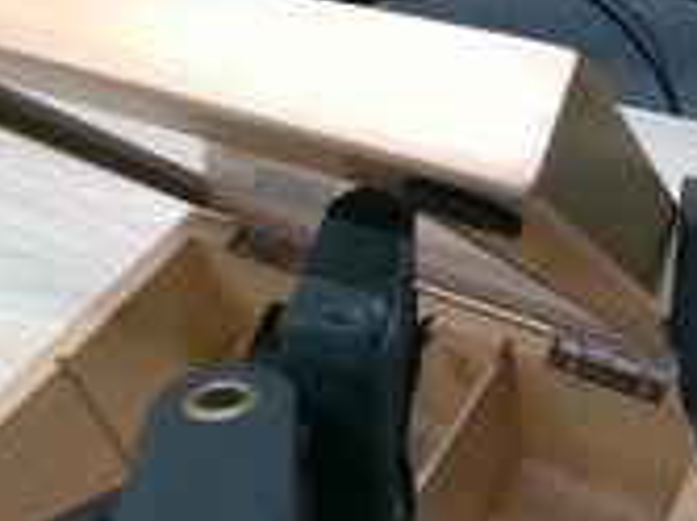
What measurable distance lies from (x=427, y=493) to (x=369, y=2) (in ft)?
5.610

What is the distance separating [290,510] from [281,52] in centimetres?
4.2

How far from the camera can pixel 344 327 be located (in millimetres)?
73

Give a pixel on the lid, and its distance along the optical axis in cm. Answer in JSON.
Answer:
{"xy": [214, 56], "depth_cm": 8.6}

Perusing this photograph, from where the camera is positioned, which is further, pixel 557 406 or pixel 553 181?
pixel 557 406

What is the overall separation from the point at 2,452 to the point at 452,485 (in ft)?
0.488

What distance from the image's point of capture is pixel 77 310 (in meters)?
0.462

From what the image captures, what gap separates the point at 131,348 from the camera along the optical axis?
13.88 inches

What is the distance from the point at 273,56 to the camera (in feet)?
0.275

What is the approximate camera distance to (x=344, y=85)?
0.079 m

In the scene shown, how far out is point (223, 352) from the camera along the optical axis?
396 mm

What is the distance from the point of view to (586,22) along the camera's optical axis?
1.651 m

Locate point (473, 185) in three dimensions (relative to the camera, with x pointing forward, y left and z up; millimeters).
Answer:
(73, -10, 6)

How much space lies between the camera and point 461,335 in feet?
0.998

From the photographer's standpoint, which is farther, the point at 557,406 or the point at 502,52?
the point at 557,406

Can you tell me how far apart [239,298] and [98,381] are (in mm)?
61

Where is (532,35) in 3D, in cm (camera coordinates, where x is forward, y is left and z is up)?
(165.8, -34.7, 42.5)

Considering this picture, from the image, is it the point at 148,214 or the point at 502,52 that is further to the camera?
the point at 148,214
